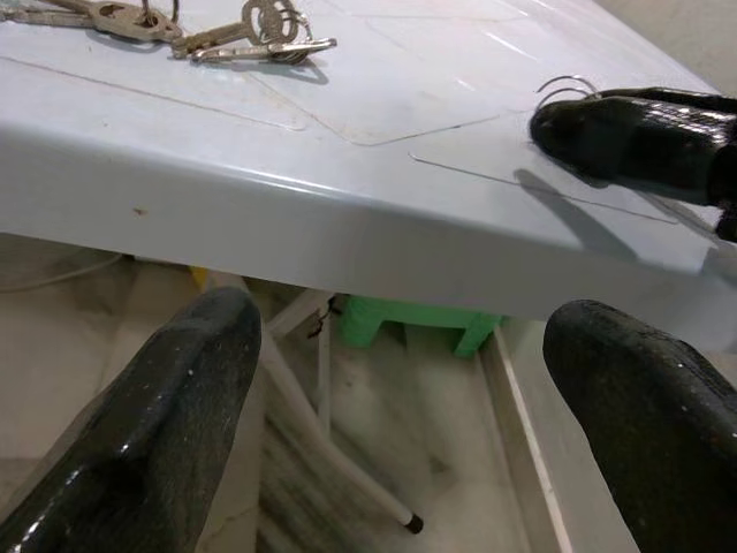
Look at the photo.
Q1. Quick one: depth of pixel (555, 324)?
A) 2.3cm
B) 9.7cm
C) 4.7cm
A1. B

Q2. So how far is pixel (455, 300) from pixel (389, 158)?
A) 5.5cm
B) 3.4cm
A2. A

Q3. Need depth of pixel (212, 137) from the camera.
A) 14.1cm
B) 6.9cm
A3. A

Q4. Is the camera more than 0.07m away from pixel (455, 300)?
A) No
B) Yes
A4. B

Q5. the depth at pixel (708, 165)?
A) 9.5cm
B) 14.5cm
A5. B

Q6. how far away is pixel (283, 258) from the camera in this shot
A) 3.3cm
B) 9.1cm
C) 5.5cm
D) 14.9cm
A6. D

